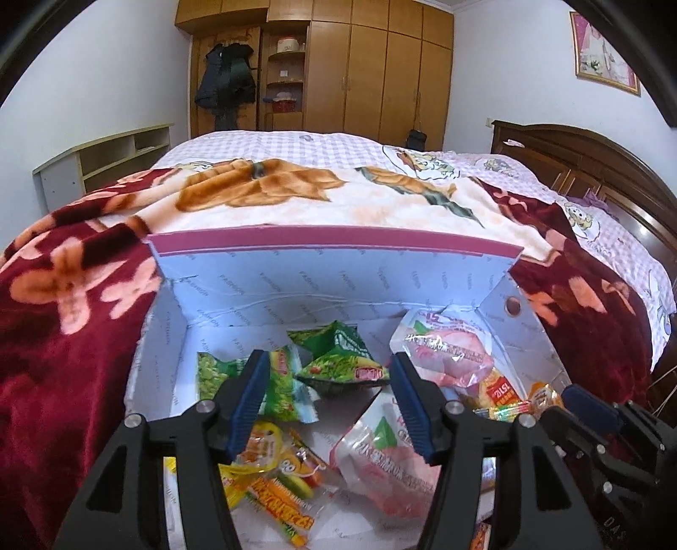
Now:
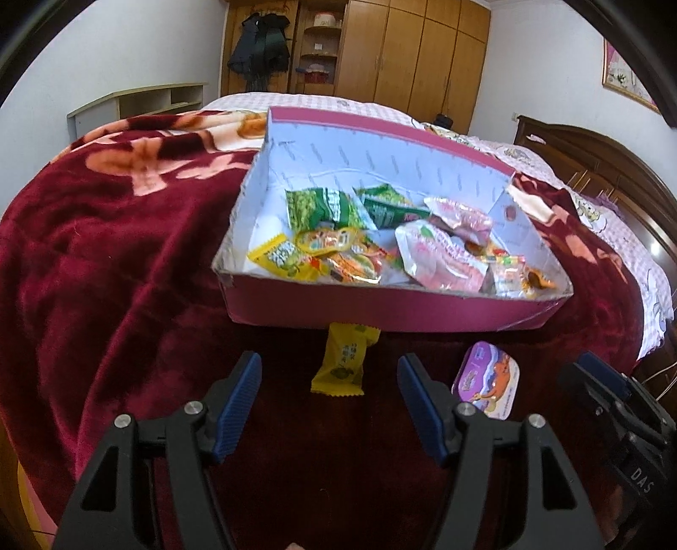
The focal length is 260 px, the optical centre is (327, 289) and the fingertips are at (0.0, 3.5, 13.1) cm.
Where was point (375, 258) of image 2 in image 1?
[312, 478]
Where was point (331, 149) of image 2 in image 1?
[250, 277]
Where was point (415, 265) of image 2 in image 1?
[365, 487]
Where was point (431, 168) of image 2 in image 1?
[403, 273]
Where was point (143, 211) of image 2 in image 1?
[65, 370]
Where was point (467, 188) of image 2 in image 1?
[455, 284]
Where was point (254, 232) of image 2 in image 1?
[172, 411]
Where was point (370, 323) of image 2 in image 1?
out of view
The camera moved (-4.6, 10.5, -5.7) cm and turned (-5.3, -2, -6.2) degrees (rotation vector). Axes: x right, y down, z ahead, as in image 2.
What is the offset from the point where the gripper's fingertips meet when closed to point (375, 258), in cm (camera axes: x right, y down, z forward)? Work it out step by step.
Match in image 1: (312, 478)
Lens distortion: too large to triangulate
Depth ≈ 17.2 cm
Right of the camera = (x − centre x) × depth ÷ focal length = (375 − 327) × 17.2 ÷ 260 = 3.2 cm
Down from the camera = (y − centre y) × depth ÷ focal length = (258 − 289) × 17.2 ÷ 260 = -2.1 cm
Offset = (right, down, depth) − fingertips = (3.2, -2.1, 17.2) − (0.0, 3.5, 13.1) = (3.2, -5.6, 4.1) cm
If I closed now, would that point be between the fingertips? no
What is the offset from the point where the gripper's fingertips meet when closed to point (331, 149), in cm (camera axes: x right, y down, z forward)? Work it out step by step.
Match in image 1: (250, 277)
Lens distortion: too large to triangulate
Depth ≈ 22.1 cm
Right of the camera ≈ 0.4 cm
Down from the camera ≈ -13.2 cm
Offset = (right, down, depth) − fingertips = (0.4, -13.2, 22.1) − (0.0, 3.5, 13.1) = (0.4, -16.7, 9.0) cm
If I closed now, would that point be between the fingertips? no
